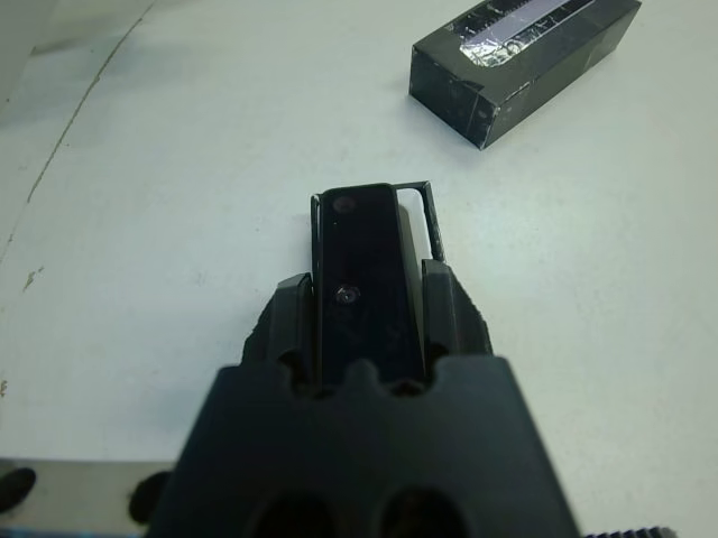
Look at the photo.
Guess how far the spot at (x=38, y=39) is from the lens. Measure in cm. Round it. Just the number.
21
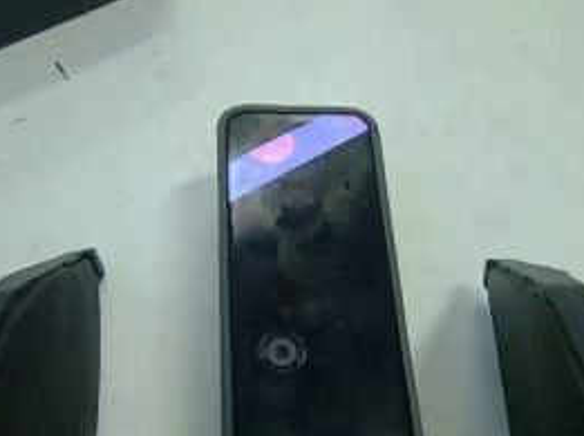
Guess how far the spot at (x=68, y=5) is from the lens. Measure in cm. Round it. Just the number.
14
